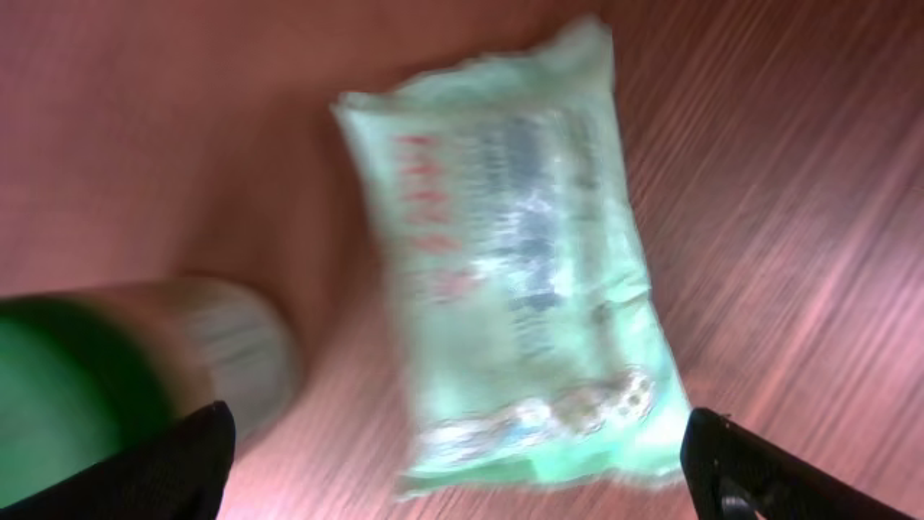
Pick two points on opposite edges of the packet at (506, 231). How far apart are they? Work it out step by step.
True span ≈ 14.1 cm
Endpoints: (476, 61), (553, 486)
Span in the image = √((553 - 476)² + (486 - 61)²) = 432 px
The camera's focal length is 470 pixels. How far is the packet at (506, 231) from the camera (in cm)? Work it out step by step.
Distance = focal length × true span / span in the image = 470 × 14.1 / 432 = 15.3 cm
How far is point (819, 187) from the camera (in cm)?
14.3
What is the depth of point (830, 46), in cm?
14.1
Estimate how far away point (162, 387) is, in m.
0.10
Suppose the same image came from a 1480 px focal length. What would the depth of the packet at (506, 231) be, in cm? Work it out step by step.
Distance = focal length × true span / span in the image = 1480 × 14.1 / 432 = 48.3 cm
